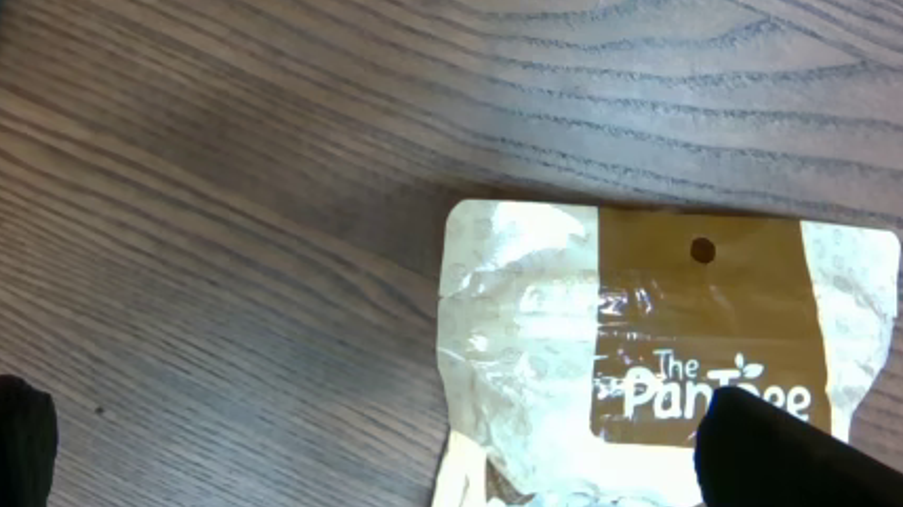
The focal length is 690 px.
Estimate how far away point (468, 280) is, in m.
0.19
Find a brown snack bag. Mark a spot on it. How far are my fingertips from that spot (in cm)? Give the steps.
Where the fingertips would meet: pixel (359, 418), depth: about 9.5 cm
Brown snack bag: pixel (619, 310), depth: about 18.8 cm
Ahead = object depth - fingertip depth = 18.8 - 9.5 = 9.3 cm
Right of the fingertips: about 7.1 cm
Down from the fingertips: about 0.3 cm
Distance = sqrt(ahead^2 + right^2 + down^2) = sqrt(9.3^2 + 7.1^2 + 0.3^2) = 11.7 cm
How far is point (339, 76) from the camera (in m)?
0.23
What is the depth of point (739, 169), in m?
0.22
